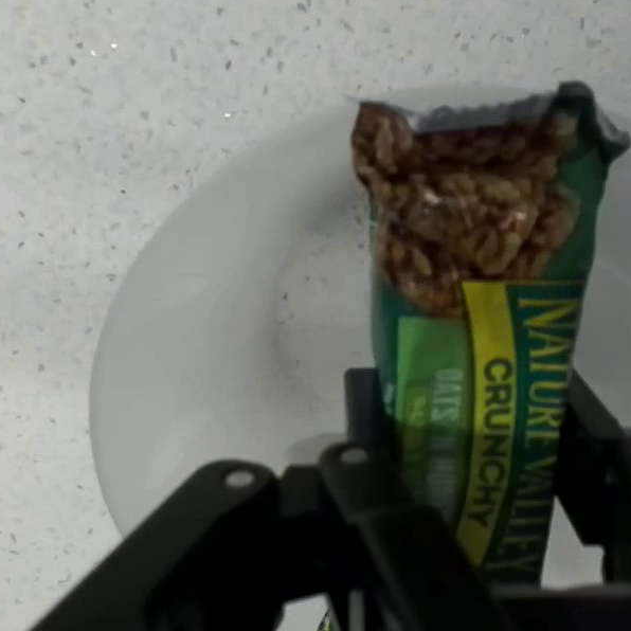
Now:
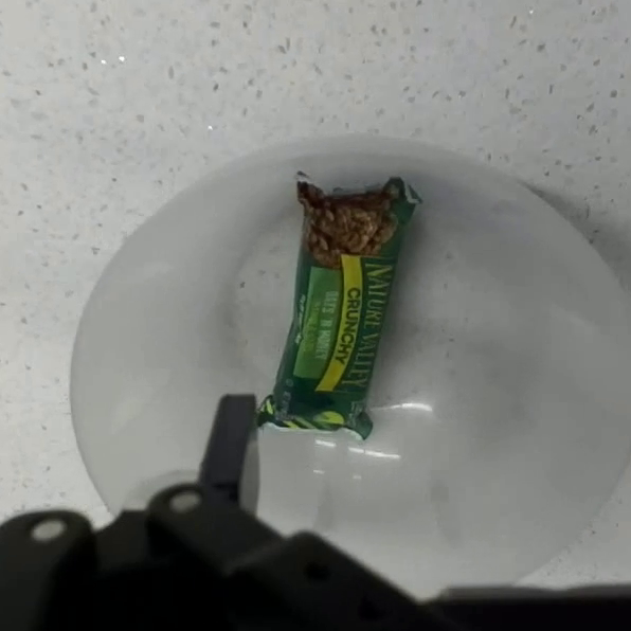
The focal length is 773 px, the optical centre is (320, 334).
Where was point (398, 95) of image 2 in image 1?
[448, 45]
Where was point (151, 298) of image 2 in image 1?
[179, 324]
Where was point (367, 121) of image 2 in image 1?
[414, 81]
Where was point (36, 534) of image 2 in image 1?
on the gripper
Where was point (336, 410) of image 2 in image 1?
moved
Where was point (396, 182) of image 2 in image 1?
moved
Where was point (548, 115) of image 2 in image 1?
out of view
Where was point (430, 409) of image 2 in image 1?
hidden
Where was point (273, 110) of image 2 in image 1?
[299, 84]
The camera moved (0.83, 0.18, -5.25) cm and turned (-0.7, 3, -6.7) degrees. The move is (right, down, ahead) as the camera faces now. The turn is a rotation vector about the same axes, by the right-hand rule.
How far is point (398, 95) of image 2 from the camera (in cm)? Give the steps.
Same point in image 1: (448, 45)
Lens distortion: small
With the camera's turn undone = (448, 45) rotated by (0.7, -3, 6.7) degrees = (440, 51)
Disparity in y = 51 − 95 = -44 px
Pixels from centre = 51 − 334 = -283 px
Depth = (focal length × move down − pixels from centre × move ahead) / disparity = (773 × 0.18 − (-283) × (-5.25)) / (-44) = (139.14 − 1485.75) / (-44) = -1346.61 / (-44) = 30.6 cm
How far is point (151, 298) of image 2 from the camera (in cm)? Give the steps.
Same point in image 1: (179, 324)
Lens distortion: small
With the camera's turn undone = (179, 324) rotated by (0.7, -3, 6.7) degrees = (139, 295)
Disparity in x = 139 − 151 = -12 px
Pixels from centre = 139 − 320 = -181 px
Depth = (focal length × move right − pixels from centre × move ahead) / disparity = (773 × 0.83 − (-181) × (-5.25)) / (-12) = (641.59 − 950.25) / (-12) = -308.66 / (-12) = 25.7 cm
